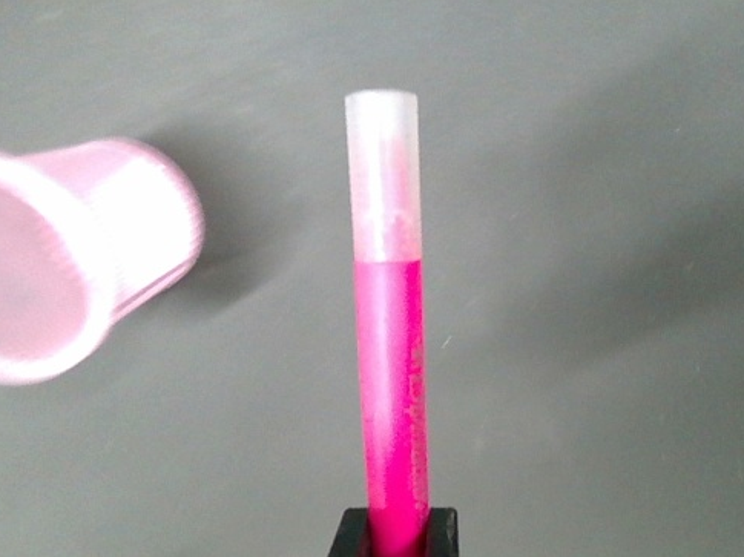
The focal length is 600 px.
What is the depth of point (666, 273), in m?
0.320
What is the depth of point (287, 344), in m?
0.344
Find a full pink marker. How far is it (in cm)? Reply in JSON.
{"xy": [387, 353], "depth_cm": 13.7}
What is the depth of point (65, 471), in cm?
38.4
